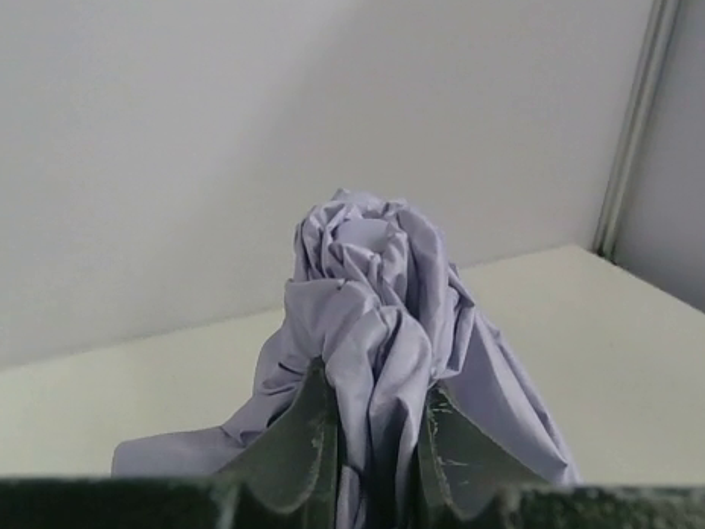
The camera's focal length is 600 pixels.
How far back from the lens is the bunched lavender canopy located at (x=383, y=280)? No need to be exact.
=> The camera is 14 cm from the bunched lavender canopy located at (x=383, y=280).
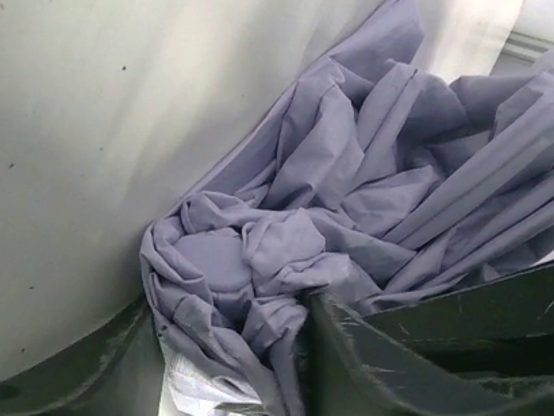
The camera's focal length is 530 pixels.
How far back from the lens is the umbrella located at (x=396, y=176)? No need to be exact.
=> The camera is 21 cm from the umbrella located at (x=396, y=176).
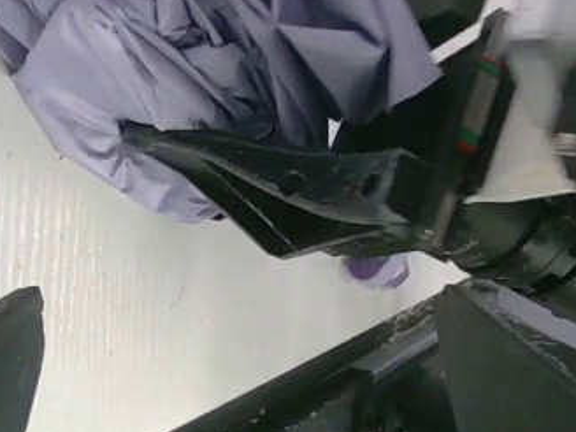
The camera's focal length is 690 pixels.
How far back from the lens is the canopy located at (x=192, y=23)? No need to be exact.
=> The camera is 21 cm from the canopy located at (x=192, y=23).
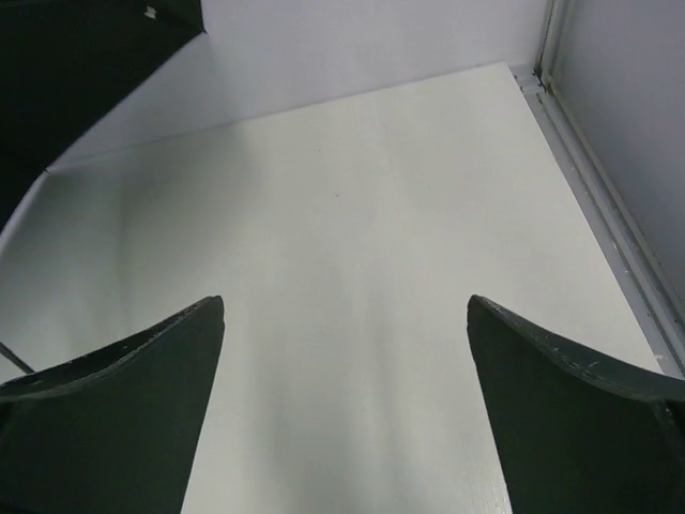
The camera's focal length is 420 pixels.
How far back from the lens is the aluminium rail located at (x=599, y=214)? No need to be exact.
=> The camera is 54 cm from the aluminium rail located at (x=599, y=214).
